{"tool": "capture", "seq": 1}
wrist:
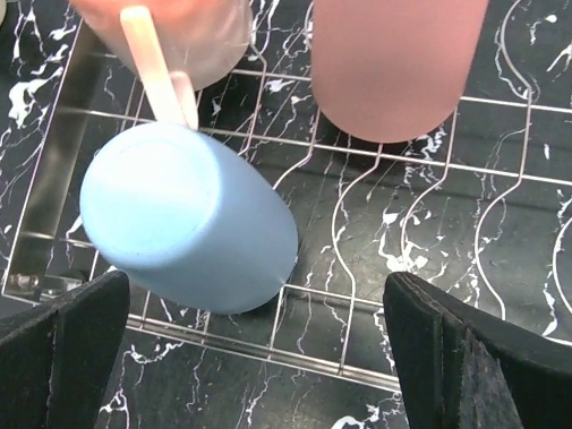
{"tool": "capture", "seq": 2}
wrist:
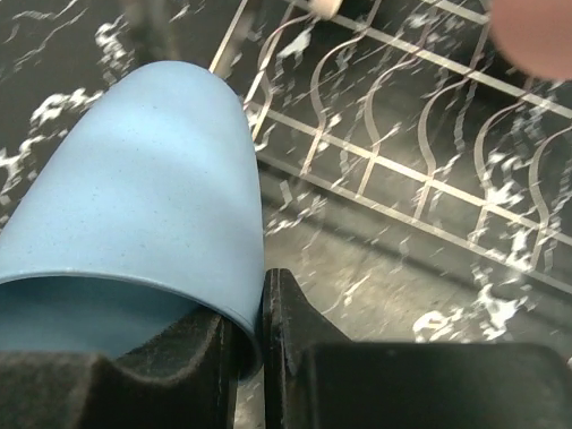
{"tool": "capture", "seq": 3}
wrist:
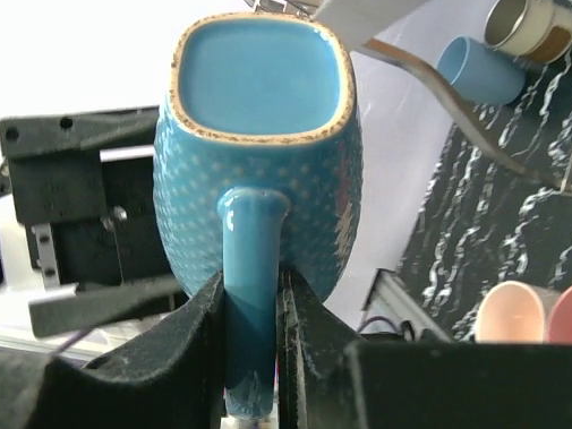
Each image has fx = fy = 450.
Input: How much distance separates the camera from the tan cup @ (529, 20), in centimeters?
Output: 53.1 cm
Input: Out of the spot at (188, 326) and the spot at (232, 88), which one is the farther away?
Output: the spot at (232, 88)
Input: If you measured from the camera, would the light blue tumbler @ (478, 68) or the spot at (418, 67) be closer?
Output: the spot at (418, 67)
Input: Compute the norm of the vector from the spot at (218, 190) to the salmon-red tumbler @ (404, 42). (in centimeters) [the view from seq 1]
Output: 10.0 cm
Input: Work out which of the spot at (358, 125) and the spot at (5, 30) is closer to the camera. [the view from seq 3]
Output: the spot at (358, 125)
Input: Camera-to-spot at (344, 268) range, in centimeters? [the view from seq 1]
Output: 28.8 cm
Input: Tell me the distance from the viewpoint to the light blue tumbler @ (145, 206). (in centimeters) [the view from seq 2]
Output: 10.4 cm
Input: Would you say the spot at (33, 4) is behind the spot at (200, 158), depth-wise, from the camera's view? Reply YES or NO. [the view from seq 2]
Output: YES
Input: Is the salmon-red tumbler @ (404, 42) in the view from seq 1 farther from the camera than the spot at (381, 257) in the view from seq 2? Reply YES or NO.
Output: NO
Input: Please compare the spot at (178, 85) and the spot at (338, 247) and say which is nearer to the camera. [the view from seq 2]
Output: the spot at (178, 85)
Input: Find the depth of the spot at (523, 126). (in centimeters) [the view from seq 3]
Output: 59.8 cm
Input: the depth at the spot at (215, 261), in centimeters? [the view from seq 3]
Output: 14.3 cm
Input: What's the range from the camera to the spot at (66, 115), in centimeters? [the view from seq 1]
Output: 29.3 cm
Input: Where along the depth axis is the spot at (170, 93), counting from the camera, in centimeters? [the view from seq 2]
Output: 14.2 cm
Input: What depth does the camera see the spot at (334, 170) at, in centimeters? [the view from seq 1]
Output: 30.3 cm
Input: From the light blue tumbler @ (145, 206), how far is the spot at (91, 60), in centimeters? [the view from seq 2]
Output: 28.9 cm
